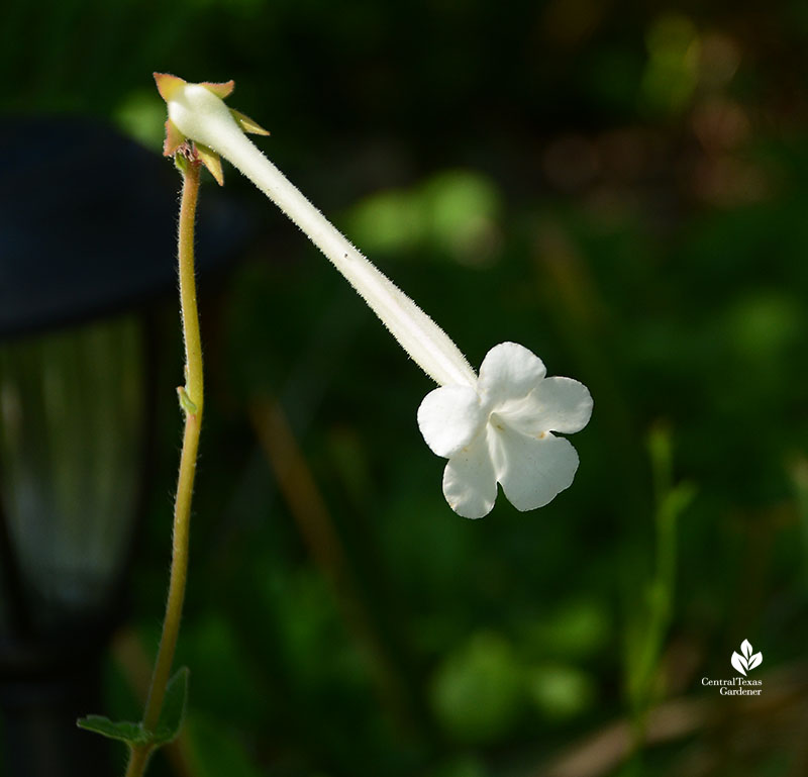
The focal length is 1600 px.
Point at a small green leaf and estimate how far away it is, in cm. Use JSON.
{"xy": [173, 708], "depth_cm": 28.3}
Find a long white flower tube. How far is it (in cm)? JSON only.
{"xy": [464, 401], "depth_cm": 23.4}
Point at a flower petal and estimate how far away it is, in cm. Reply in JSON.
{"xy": [471, 480], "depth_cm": 24.2}
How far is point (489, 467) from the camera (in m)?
0.245
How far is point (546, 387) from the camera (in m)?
0.244
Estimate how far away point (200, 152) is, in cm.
26.2
